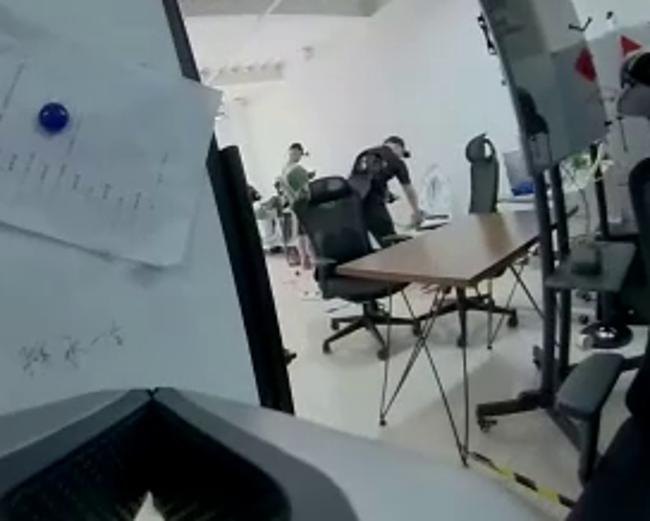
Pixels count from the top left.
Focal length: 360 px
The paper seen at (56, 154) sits 0.26 m from the camera.
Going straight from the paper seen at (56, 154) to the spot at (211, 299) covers 0.22 m.
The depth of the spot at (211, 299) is 0.38 m.
